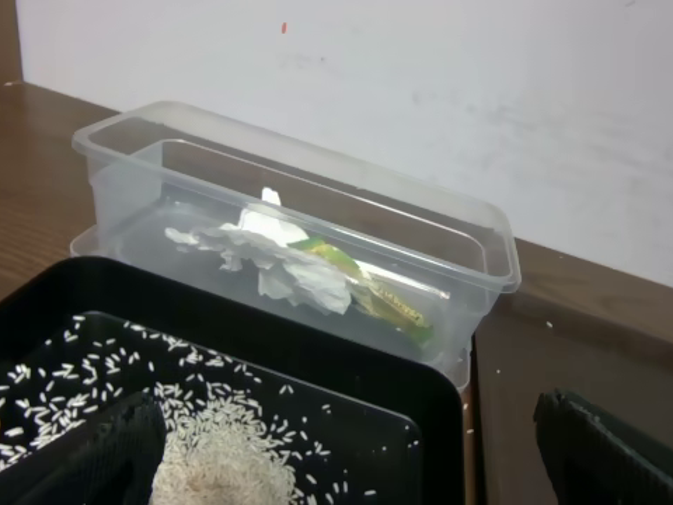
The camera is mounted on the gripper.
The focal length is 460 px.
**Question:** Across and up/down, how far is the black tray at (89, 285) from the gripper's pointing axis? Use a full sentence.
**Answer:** To line the gripper up with the black tray at (89, 285) in its own frame, it should move 6.9 in to the left and 3.3 in down.

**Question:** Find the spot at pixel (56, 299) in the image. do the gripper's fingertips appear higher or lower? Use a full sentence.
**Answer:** In the image, the gripper's fingertips appear lower than the spot at pixel (56, 299).

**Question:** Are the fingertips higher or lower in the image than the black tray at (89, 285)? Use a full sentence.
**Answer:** In the image, the fingertips appear lower than the black tray at (89, 285).

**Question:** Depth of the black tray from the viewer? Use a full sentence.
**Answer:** Relative to the camera, the black tray sits at a depth of 12.2 in.

